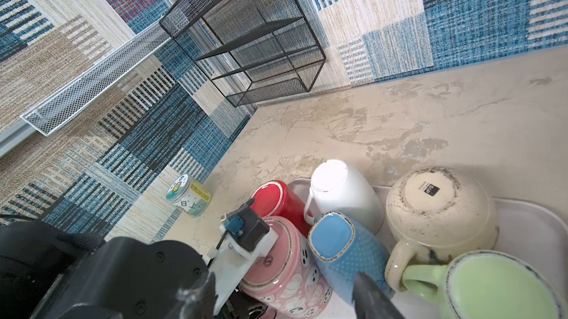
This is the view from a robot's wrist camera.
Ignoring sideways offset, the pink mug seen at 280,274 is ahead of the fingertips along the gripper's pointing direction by ninety-eight millimetres.
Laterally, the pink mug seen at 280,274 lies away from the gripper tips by six millimetres left.
